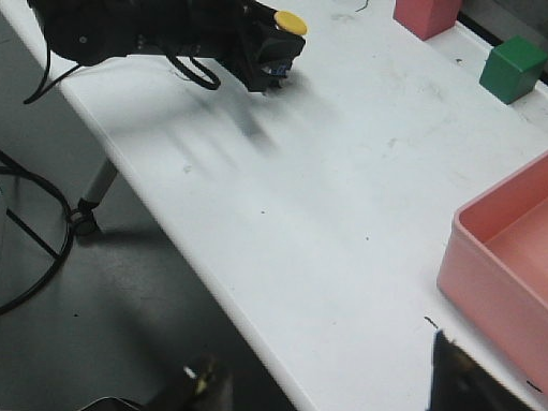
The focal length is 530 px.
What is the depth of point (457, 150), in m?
0.581
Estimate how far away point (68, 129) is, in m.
1.504
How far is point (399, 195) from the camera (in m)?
0.543
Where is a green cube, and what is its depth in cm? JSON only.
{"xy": [515, 64], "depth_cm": 58.8}
